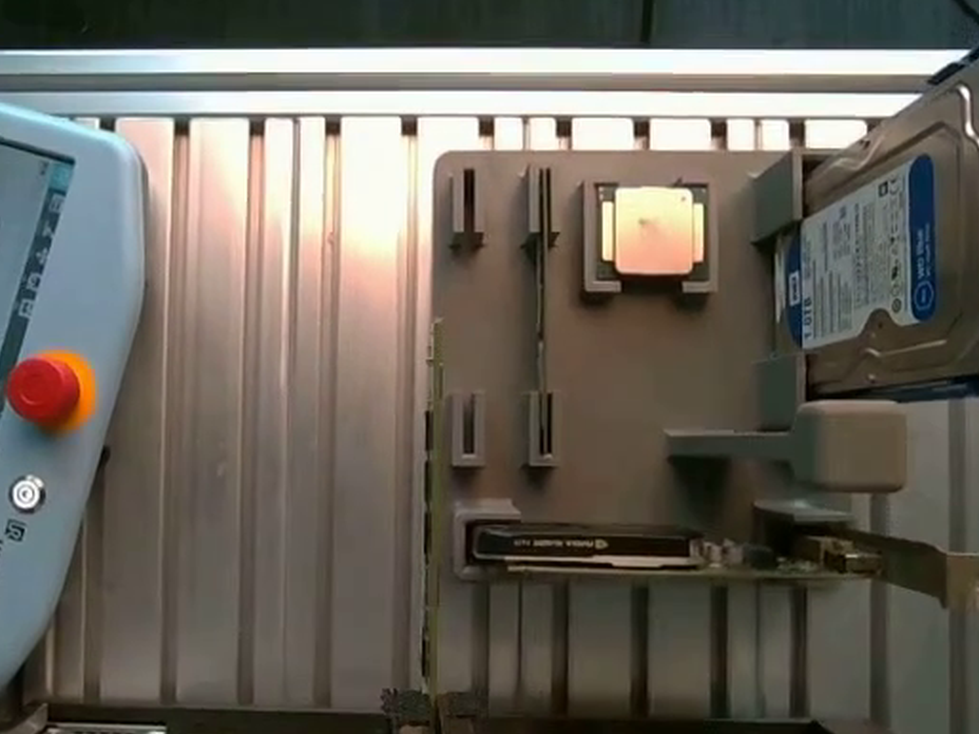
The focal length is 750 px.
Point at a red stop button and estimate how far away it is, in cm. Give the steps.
Pixel: (42, 386)
Opposite edges: (10, 380), (77, 402)
Apparent size = sqrt((77 - 10)^2 + (402 - 380)^2) = 71 px
True size: about 3.0 cm
Depth = focal length * true size / apparent size = 750 * 3.0 / 71 = 31.7 cm
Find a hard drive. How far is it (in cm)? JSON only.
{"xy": [890, 276], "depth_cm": 27.5}
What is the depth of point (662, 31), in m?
1.24
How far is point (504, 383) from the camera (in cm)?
37.2
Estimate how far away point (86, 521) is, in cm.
38.4
